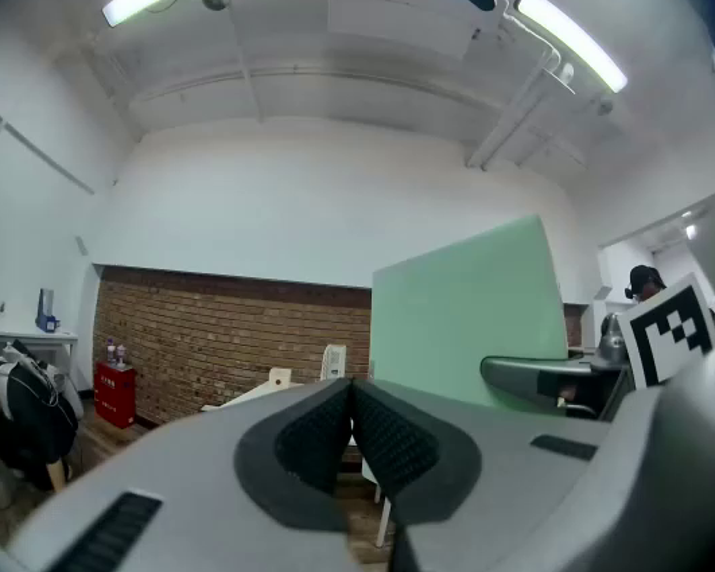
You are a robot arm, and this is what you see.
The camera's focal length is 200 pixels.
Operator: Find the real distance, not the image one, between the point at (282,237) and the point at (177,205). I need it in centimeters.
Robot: ~105.7 centimeters
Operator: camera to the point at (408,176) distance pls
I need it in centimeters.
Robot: ~162.2 centimeters
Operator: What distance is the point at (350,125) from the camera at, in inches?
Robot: ~65.2 inches
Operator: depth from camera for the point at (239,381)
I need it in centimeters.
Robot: ~128.6 centimeters
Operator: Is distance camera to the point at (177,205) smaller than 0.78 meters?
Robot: no
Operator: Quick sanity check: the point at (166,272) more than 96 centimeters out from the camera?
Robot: yes
